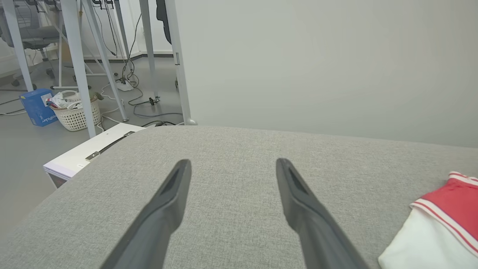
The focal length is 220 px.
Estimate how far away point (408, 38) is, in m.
0.450
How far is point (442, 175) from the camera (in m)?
0.275
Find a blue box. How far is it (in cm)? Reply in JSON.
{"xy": [42, 115], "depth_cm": 127.6}
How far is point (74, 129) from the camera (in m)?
1.229
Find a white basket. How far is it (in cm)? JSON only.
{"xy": [71, 117], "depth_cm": 118.6}
